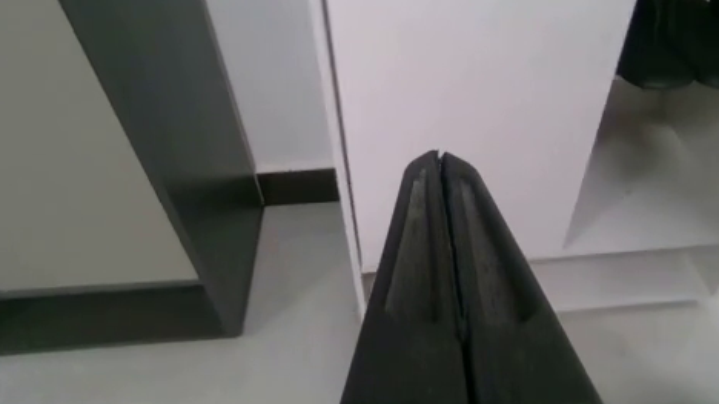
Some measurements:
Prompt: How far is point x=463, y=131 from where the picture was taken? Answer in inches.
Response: 13.1

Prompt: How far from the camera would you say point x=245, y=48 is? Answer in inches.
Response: 19.9

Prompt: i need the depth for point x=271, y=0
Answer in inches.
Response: 18.6

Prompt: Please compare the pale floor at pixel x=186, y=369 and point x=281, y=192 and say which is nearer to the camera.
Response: pale floor at pixel x=186, y=369

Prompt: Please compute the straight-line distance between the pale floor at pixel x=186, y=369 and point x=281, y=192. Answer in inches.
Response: 8.8

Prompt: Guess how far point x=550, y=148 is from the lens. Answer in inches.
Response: 13.6

